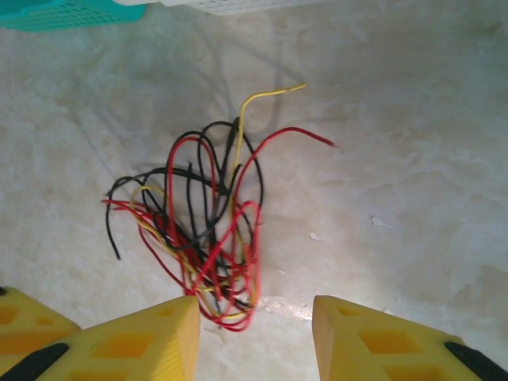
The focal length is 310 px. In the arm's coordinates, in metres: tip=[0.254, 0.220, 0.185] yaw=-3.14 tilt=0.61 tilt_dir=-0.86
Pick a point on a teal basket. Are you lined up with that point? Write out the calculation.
Teal basket: at (20, 15)
Spot straight below the gripper: (343, 236)
Gap right in the picture ≈ -0.235 m
Gap up in the picture ≈ 0.179 m
Picture right, in the arm's axes = (cos(yaw), sin(yaw)) = (cos(-3.14), sin(-3.14)) = (-1.000, -0.002)
Picture up, in the arm's axes = (-sin(yaw), cos(yaw)) = (0.002, -1.000)
Move = gap right × picture right + gap up × picture up = -0.235 × (-1.000, -0.002) + 0.179 × (0.002, -1.000) = (0.235, -0.179) m
New position = tip + move = (0.254, 0.220) + (0.235, -0.179) = (0.489, 0.041) m
Length of the move = √(0.235² + (-0.179)²) = 0.295 m
Lined up (within 0.02 m)? 0.295 ≥ 0.02, so no
